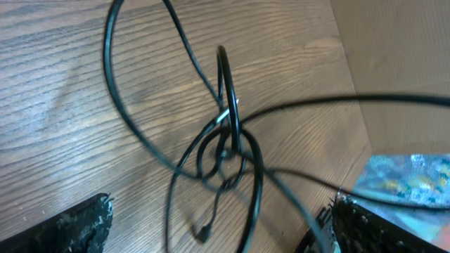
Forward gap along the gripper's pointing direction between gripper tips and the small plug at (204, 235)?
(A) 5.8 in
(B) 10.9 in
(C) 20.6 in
(A)
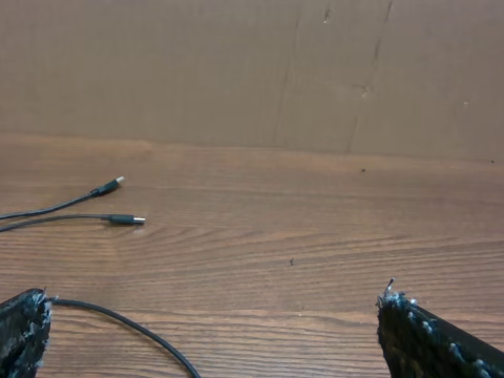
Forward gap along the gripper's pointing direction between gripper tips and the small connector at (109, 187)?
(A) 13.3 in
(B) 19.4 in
(A)
